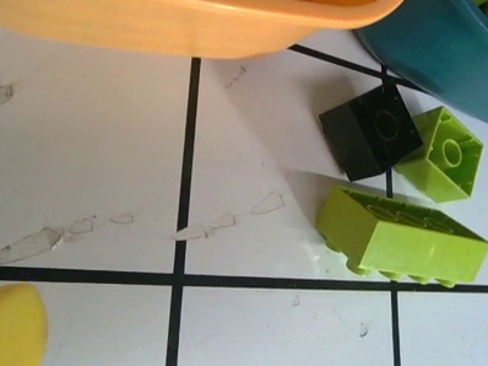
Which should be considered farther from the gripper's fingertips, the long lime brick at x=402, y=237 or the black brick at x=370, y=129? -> black brick
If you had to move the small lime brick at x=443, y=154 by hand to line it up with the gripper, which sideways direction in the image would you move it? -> left
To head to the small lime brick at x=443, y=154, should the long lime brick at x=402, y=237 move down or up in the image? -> up
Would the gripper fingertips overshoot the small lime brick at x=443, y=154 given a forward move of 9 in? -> yes
